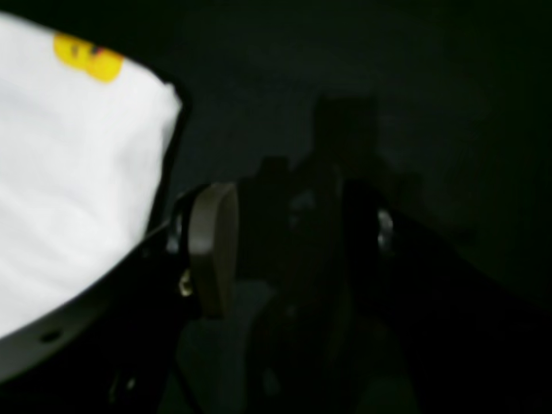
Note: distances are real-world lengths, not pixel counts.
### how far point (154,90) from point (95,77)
3.8 cm

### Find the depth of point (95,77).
20.6 cm

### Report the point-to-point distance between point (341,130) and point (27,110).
20.3 cm

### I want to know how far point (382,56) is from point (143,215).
19.5 cm

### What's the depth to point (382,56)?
21.7 cm

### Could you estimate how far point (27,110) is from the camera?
20.3 cm

